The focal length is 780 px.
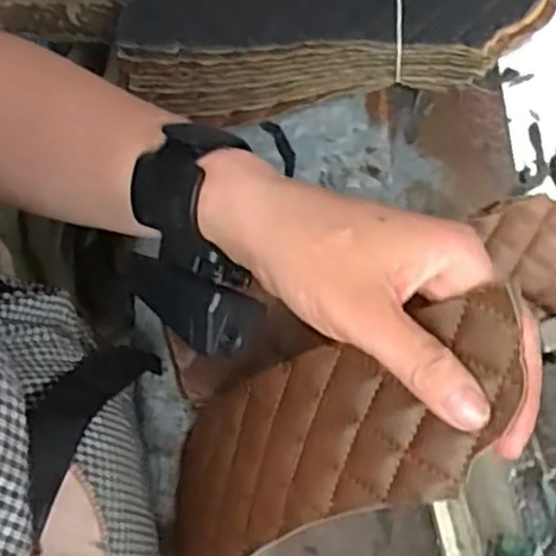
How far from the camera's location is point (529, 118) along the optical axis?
1.731 feet

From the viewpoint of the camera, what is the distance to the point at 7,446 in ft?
0.828

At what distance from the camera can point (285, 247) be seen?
11.57 inches

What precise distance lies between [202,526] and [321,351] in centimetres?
12.6

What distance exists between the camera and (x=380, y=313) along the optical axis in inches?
11.01

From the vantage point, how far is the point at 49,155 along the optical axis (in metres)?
0.348

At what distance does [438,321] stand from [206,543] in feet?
0.571

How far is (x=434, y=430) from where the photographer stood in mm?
291

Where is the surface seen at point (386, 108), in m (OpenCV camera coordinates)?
(0.074, -0.115, 0.533)

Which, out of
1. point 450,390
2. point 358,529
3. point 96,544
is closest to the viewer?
point 450,390

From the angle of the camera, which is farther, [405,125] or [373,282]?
[405,125]

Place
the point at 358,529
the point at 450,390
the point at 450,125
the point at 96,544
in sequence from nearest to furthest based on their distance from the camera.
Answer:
the point at 450,390, the point at 96,544, the point at 358,529, the point at 450,125

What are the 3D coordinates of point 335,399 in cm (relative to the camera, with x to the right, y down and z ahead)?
(2.3, 4.9, 31.7)

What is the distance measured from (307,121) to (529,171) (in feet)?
0.495

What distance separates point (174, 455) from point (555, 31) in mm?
387

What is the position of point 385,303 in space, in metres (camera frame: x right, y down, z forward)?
(0.038, 0.009, 0.280)

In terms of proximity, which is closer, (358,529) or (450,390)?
(450,390)

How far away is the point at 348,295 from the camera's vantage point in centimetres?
28.1

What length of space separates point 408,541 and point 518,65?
1.046ft

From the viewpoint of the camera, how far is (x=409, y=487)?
296 mm

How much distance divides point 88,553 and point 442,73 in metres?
0.364

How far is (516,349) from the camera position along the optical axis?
0.916ft
